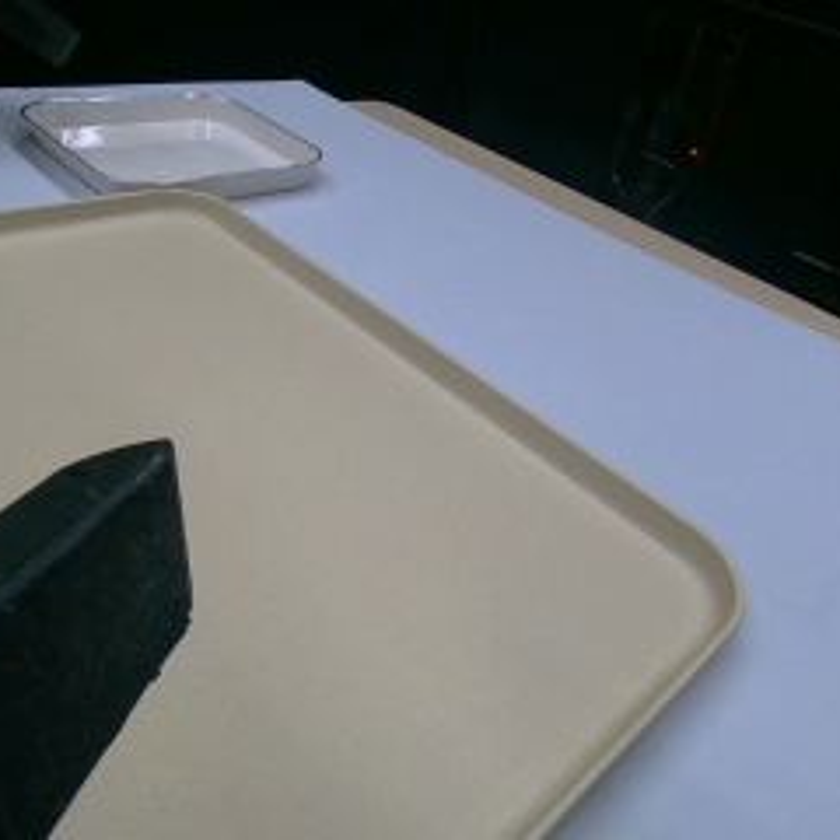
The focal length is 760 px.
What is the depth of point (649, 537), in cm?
28.3
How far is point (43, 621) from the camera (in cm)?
6.3
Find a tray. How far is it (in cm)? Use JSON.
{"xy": [190, 141], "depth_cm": 53.5}
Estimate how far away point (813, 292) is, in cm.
189.4
